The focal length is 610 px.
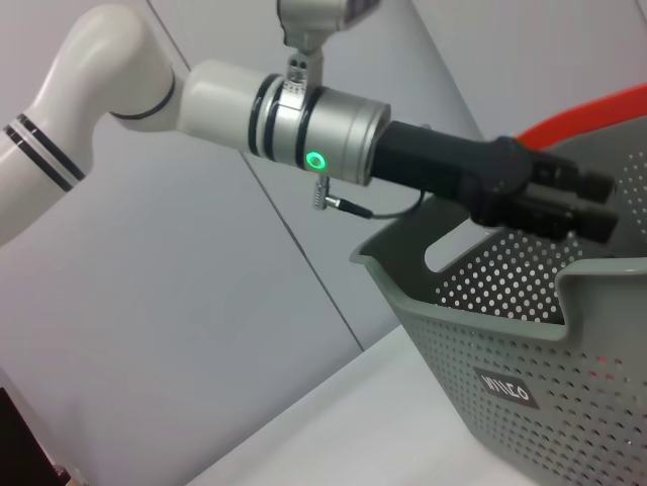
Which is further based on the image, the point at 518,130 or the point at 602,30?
the point at 518,130

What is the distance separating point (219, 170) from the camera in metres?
0.836

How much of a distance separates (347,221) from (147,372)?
344 mm

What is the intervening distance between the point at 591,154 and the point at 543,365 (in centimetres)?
31.9

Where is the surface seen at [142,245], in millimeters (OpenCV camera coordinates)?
(-247, 0, 811)

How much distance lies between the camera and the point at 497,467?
1.610 feet

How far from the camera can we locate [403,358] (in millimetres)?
777

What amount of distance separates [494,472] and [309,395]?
0.385 metres

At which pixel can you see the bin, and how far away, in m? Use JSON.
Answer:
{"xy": [526, 333], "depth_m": 0.312}

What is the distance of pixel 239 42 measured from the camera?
0.840 metres

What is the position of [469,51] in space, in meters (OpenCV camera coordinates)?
(0.183, -0.254, 0.805)

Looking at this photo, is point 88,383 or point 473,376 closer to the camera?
point 473,376

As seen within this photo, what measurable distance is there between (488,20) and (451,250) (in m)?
0.338

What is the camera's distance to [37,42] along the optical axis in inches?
30.35

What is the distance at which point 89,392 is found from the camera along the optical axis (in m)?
0.801

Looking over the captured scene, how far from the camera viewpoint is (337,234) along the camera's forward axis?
886 mm

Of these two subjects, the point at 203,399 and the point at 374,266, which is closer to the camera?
the point at 374,266

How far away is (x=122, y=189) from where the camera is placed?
31.57 inches
